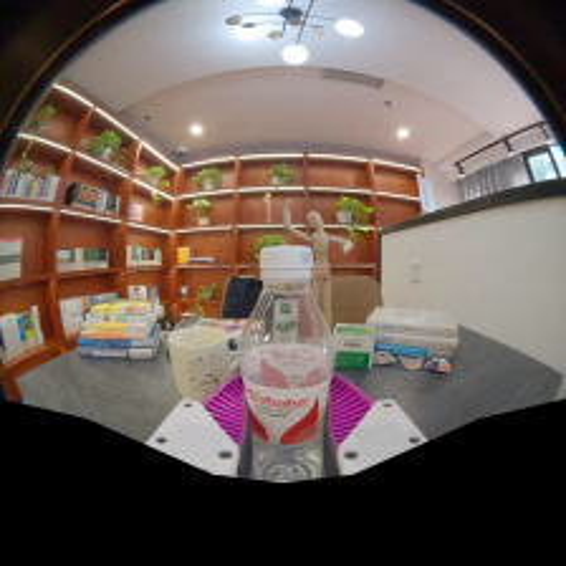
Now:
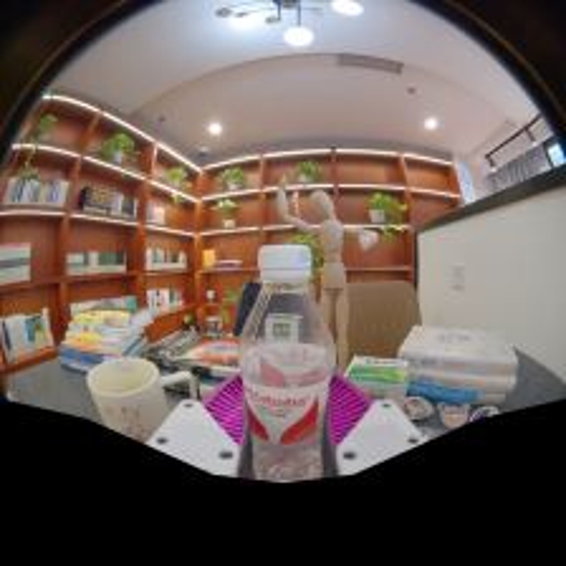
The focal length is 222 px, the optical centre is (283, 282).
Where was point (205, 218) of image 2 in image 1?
[180, 216]
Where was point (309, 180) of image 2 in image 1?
[281, 183]
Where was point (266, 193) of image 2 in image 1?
[240, 193]
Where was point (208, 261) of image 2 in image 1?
[182, 258]
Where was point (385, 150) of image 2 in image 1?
[355, 156]
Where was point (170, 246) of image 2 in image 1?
[147, 243]
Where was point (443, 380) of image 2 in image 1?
[400, 339]
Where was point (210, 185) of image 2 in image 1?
[186, 184]
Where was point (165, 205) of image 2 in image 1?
[144, 203]
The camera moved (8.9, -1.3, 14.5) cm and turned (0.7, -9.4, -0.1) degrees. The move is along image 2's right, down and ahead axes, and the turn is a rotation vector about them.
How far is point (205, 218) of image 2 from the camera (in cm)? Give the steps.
Same point in image 1: (180, 216)
Lens distortion: too large to triangulate
Depth by eye ≈ 250.6 cm
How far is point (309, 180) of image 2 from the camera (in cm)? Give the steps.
Same point in image 1: (281, 183)
Lens distortion: too large to triangulate
Depth by eye ≈ 215.4 cm
